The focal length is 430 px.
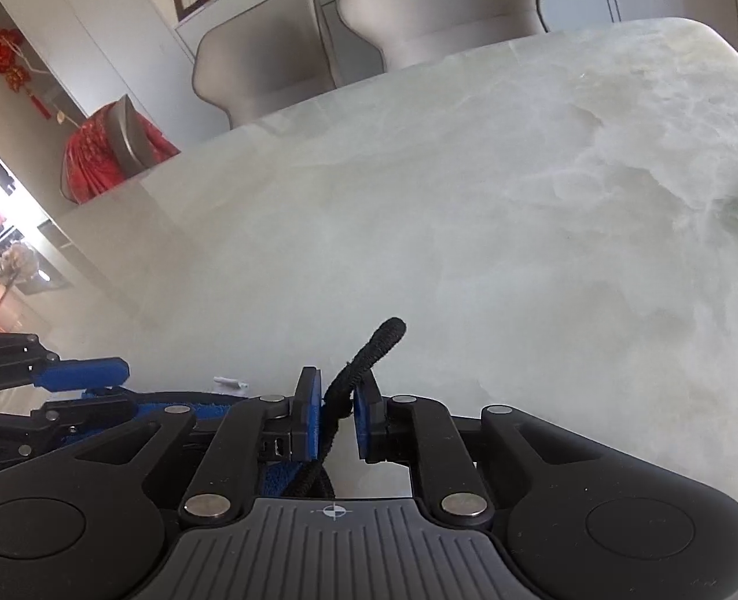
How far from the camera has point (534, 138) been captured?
23.1cm

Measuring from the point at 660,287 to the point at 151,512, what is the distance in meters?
0.172

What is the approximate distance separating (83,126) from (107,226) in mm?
841

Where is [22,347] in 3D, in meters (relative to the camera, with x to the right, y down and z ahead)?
(-0.213, 0.032, 0.203)

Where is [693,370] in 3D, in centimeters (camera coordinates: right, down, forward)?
(11.0, 2.5, 11.5)

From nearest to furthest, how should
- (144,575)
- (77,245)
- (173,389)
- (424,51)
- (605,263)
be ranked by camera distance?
(144,575), (605,263), (173,389), (77,245), (424,51)

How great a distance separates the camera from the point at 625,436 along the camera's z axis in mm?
116

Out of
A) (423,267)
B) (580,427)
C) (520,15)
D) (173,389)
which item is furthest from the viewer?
(520,15)

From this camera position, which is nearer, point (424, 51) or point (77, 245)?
point (77, 245)

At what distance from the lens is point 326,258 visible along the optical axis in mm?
244

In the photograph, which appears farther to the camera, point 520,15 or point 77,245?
point 520,15

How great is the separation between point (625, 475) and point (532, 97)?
0.271 m

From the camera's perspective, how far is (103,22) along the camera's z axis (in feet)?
3.578

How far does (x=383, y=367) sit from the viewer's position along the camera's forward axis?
0.583 feet

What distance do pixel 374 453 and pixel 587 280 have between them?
112mm

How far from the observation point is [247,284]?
26.5 cm

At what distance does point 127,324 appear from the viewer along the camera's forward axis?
1.018 ft

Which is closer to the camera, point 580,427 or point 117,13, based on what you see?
point 580,427

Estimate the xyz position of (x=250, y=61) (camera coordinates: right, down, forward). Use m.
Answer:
(-0.297, -0.610, 0.957)

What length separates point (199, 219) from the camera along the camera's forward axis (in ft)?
1.216

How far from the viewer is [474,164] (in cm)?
24.0

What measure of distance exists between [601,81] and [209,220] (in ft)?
1.091

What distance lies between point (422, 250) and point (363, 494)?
0.121 metres
